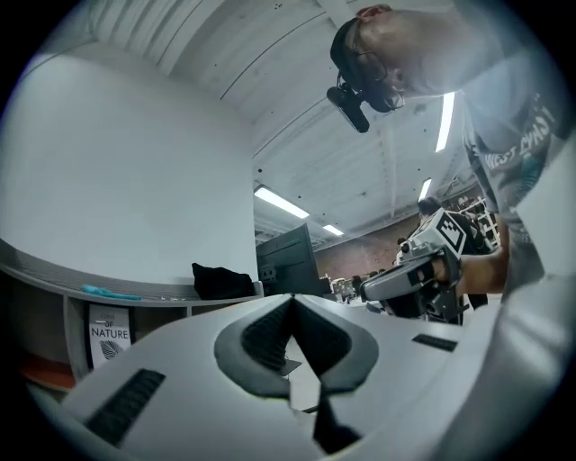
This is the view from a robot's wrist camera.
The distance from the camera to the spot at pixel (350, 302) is 2.05 m.
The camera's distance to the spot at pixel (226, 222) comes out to 0.62 m.
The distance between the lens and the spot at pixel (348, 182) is 2.53 m.
